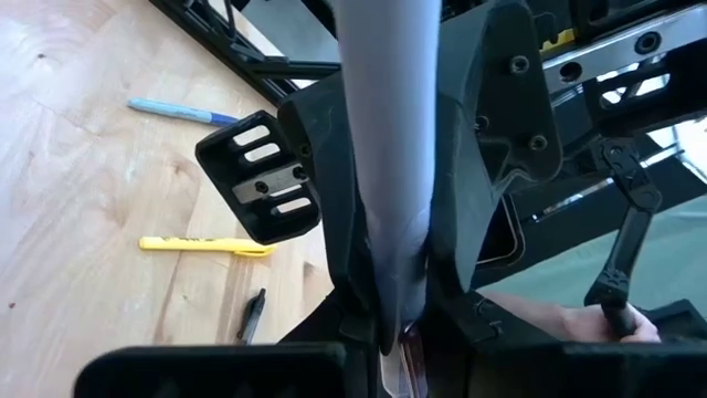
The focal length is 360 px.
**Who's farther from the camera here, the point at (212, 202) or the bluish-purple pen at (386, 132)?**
The point at (212, 202).

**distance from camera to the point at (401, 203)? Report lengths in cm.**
6.6 cm.

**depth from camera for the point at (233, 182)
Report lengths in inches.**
6.3 in.

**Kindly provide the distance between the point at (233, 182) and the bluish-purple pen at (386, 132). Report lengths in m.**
0.120 m.

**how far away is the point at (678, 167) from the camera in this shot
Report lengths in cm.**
196.2 cm.

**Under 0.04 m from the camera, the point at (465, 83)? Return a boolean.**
False

